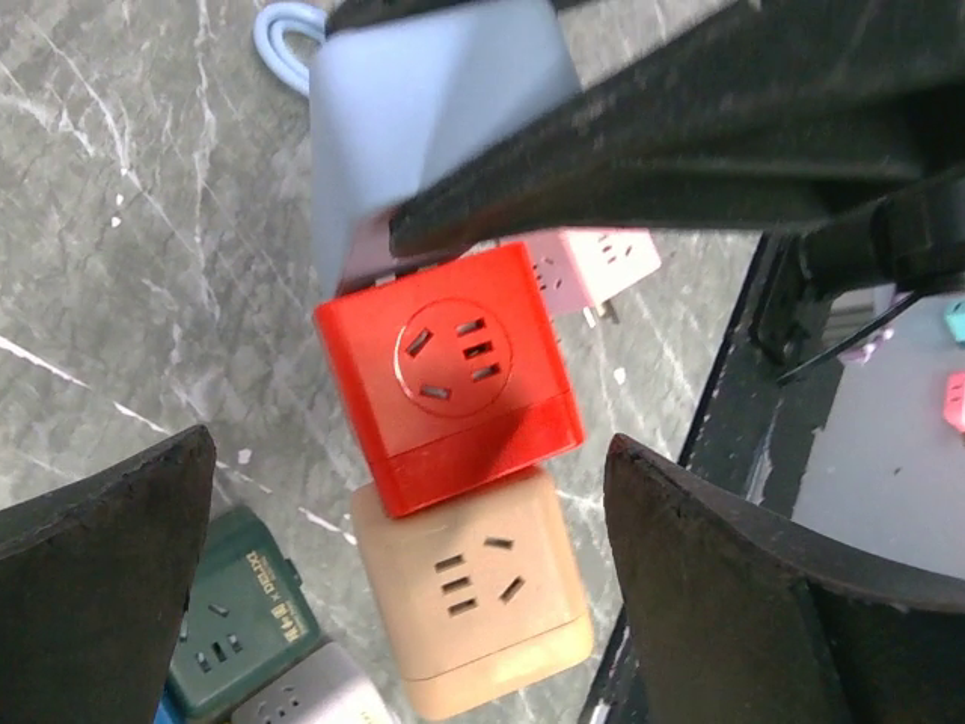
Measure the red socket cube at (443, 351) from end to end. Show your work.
Physical span ≈ 5.8 cm
Edges: (416, 273), (488, 481)
Span in pixels = √((488 − 416)² + (481 − 273)²) = 220 px
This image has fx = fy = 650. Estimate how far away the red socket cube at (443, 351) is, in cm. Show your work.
Depth = focal length × physical span / span in pixels = 650 × 5.8 / 220 = 17.1 cm
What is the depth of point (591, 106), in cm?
7.8
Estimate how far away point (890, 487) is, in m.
0.561
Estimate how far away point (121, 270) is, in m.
0.292
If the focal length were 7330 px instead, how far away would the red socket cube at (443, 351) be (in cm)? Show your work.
Depth = focal length × physical span / span in pixels = 7330 × 5.8 / 220 = 193.2 cm
